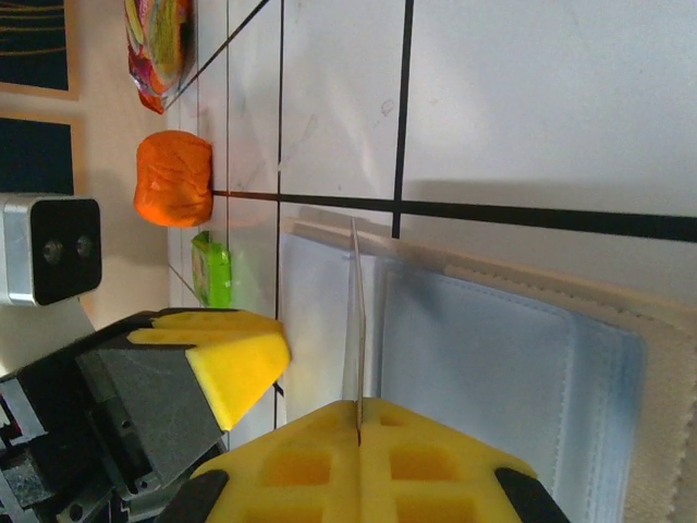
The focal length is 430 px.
Query: Given the surface at (517, 199) and the surface at (191, 160), return the one closer to the camera.
Result: surface at (517, 199)
Query: Given the surface at (599, 320) and the surface at (278, 156), return the one closer to the camera.
Result: surface at (599, 320)
Query: Given the surface at (334, 77) and the surface at (497, 301), return the one closer to the camera.
Result: surface at (497, 301)
Query: I want to know how far the surface at (62, 362) is from the camera. I need it in mm.
Result: 161
Query: Estimate the distance that separates the surface at (517, 199) and the surface at (497, 301). I need it in mm.
Result: 22
